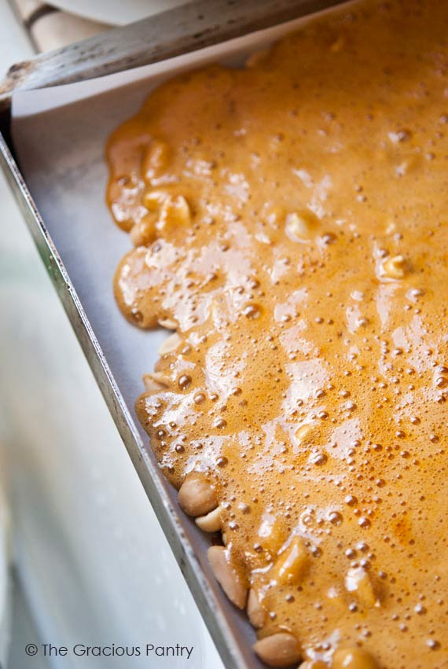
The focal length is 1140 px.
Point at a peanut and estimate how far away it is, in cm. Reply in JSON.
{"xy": [227, 575], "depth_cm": 26.5}
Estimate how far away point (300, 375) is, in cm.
28.8
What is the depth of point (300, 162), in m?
0.319
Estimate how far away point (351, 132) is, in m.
0.321
